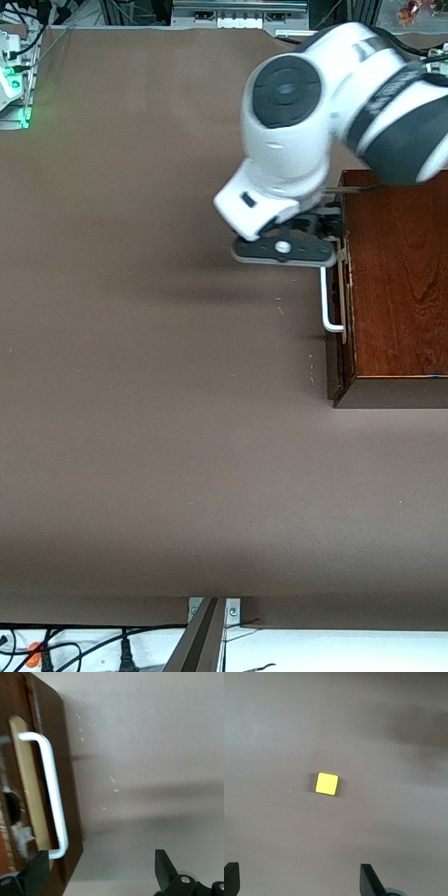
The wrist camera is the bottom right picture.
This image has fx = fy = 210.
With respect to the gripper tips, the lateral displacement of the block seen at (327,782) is 0.045 meters right.
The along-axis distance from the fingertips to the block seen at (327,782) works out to 0.368 meters.
